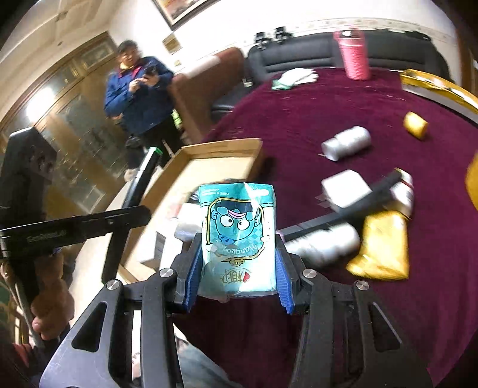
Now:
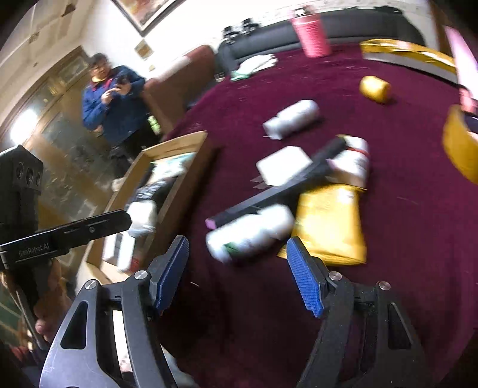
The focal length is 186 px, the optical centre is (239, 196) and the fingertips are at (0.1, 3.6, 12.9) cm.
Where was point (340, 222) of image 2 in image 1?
[394, 244]
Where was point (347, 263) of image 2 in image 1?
[396, 277]
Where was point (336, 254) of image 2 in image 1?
[390, 270]
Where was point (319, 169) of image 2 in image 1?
[380, 197]
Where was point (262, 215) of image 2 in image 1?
[334, 232]
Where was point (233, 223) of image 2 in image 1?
[308, 237]
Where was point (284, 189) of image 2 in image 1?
[354, 212]
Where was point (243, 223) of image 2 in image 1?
[317, 238]
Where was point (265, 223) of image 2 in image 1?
[336, 239]
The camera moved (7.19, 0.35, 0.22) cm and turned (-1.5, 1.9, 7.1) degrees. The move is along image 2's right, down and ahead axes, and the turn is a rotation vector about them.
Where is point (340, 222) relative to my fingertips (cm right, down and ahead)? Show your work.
In image 1: (394, 244)
Lens distortion: too large to triangulate
Estimated depth ≈ 13.3 cm
Right of the camera ≈ 8.2 cm
Down from the camera ≈ 2.1 cm
From the fingertips = (right, down, depth) - fingertips = (8.2, 2.1, 13.3) - (0.1, 3.6, 12.9) = (8.1, -1.5, 0.4) cm
Between the fingers? no
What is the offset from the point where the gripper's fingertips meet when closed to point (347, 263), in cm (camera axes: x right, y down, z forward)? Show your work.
In image 1: (396, 277)
Lens distortion: too large to triangulate
Estimated depth ≈ 12.3 cm
Right of the camera ≈ 8.6 cm
Down from the camera ≈ 5.3 cm
From the fingertips = (right, down, depth) - fingertips = (8.6, 5.3, 12.3) - (0.1, 3.6, 12.9) = (8.5, 1.7, -0.6) cm
Between the fingers? no
